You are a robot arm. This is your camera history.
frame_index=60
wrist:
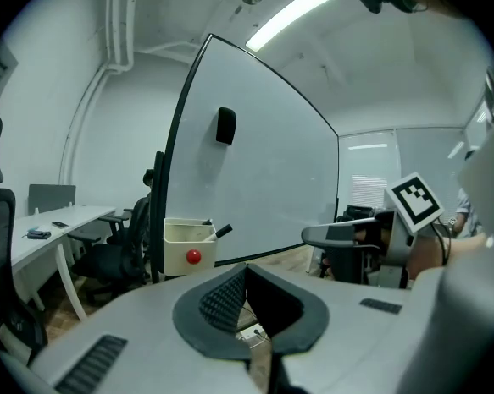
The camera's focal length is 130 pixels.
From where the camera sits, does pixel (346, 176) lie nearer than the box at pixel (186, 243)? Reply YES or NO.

NO.

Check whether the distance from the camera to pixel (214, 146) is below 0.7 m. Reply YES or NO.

YES.

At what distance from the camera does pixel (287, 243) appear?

0.586 m.

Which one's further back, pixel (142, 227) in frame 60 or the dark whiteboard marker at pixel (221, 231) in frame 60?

Pixel (142, 227) in frame 60.

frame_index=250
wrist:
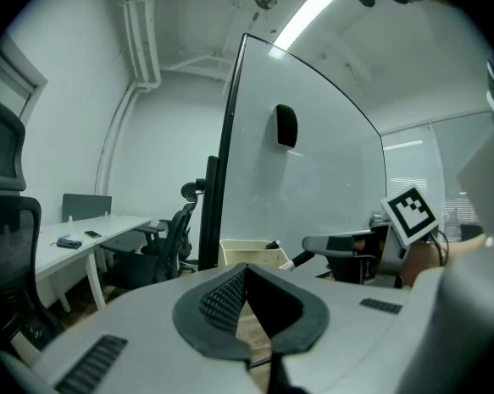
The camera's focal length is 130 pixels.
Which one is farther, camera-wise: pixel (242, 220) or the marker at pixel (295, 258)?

Pixel (242, 220).

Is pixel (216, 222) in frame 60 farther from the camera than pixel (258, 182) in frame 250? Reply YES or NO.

YES.

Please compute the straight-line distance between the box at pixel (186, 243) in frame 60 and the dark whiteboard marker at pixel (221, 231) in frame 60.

0.079 m.

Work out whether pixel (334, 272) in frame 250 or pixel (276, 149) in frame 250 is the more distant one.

Pixel (276, 149) in frame 250.

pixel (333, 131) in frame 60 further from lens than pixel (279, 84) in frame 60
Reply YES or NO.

YES.

